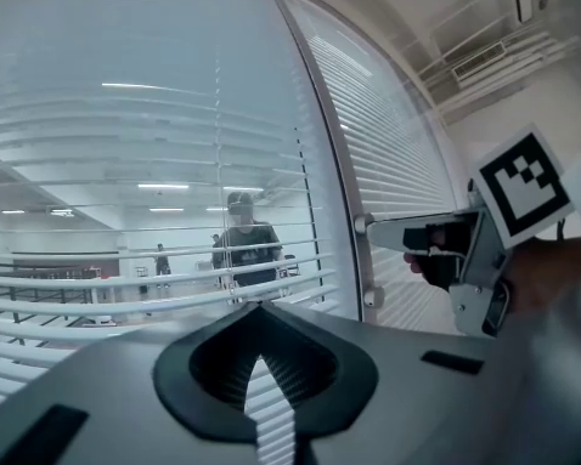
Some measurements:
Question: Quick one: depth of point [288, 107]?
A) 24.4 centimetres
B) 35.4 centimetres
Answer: A

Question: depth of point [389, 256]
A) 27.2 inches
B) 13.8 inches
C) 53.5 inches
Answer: B

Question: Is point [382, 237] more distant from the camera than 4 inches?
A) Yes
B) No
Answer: A

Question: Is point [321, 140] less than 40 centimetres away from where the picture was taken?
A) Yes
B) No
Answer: A

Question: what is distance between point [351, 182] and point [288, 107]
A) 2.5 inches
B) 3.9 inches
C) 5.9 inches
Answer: C

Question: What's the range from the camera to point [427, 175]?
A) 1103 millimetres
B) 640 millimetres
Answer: B

